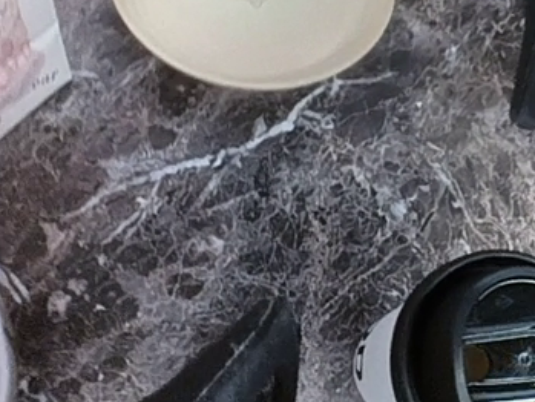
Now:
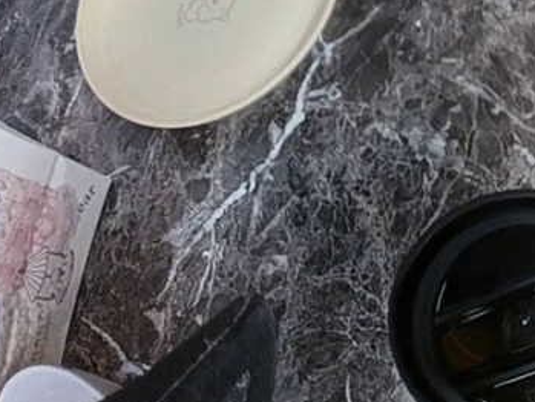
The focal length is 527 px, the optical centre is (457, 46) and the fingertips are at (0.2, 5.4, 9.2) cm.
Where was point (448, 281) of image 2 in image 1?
[478, 305]
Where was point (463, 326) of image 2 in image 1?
[480, 344]
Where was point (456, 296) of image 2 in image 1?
[481, 319]
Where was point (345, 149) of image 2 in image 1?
[319, 175]
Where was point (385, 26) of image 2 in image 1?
[391, 92]
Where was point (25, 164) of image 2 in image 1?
[30, 6]
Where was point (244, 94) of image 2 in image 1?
[246, 78]
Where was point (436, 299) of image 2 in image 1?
[468, 316]
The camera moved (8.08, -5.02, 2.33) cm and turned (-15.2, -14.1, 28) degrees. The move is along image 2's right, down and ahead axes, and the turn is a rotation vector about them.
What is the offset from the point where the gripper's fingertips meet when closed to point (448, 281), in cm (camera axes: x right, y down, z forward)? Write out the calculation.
Match in image 1: (478, 305)
Lens distortion: significant, but it mostly cancels in the depth
Without the rotation = (478, 305) rotated by (15.2, 14.1, -28) degrees = (687, 94)
Disparity in x = 687 - 448 = 239 px
Pixels from centre = 687 - 457 = 230 px
Depth = (focal length · move right - pixels from centre · move ahead) / disparity = (527 · 8.08 - 230 · 2.33) / 239 = (4258.16 - 535.9) / 239 = 3722.26 / 239 = 15.6 cm
Right of the camera ≈ -0.3 cm
Down from the camera ≈ 7.4 cm
From the fingertips = (right, down, depth) - fingertips = (-0.3, 7.4, 15.6) - (0.2, 5.4, 9.2) = (-0.5, 2.0, 6.4) cm
Would the fingertips close on that exact spot? no
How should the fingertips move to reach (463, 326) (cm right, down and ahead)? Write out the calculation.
Match in image 1: (480, 344)
Lens distortion: too large to triangulate
Depth by eye ≈ 14.5 cm
Right of the camera ≈ 0.2 cm
Down from the camera ≈ 8.5 cm
From the fingertips = (right, down, depth) - fingertips = (0.2, 8.5, 14.5) - (0.2, 5.4, 9.2) = (0.0, 3.1, 5.3) cm
Would the fingertips close on that exact spot? no
